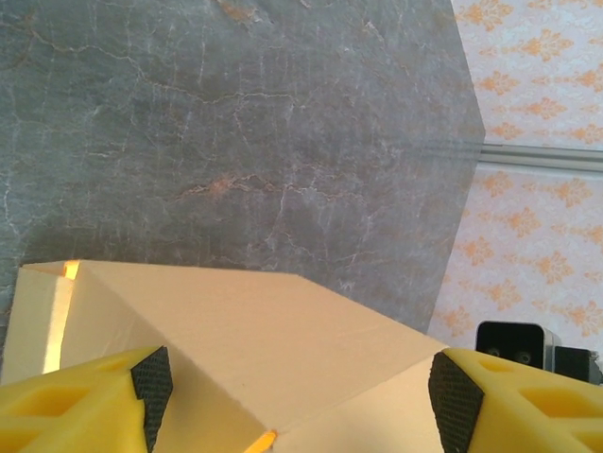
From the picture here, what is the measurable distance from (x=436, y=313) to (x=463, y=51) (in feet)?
1.50

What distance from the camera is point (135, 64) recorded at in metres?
0.17

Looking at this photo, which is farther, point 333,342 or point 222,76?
point 222,76

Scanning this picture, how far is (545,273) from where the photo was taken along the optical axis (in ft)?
2.12

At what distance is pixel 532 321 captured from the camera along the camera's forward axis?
63.0 cm

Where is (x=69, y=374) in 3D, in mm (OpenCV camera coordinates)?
(-46, 29, 73)

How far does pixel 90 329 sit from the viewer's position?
5.15 inches

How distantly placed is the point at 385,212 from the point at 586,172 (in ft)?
1.58

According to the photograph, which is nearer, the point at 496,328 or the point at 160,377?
the point at 160,377

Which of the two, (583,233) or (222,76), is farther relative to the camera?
(583,233)

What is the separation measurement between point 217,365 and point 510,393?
0.07 metres

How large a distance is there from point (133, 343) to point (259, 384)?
4.6 centimetres

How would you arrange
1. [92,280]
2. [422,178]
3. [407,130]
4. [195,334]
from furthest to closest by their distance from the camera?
[422,178]
[407,130]
[92,280]
[195,334]

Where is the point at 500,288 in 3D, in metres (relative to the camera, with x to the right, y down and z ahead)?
(0.361, 0.113, 0.674)

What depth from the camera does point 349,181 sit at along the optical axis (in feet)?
1.14

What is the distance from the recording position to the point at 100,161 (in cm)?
17.0

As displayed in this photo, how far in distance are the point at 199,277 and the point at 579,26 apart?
0.53m

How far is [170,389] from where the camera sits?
0.10 meters

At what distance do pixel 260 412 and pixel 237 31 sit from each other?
207mm

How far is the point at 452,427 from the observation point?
83mm

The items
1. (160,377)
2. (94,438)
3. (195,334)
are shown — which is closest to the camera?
(94,438)

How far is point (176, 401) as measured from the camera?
0.10m

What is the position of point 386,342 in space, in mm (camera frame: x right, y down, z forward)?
(37, 51, 163)
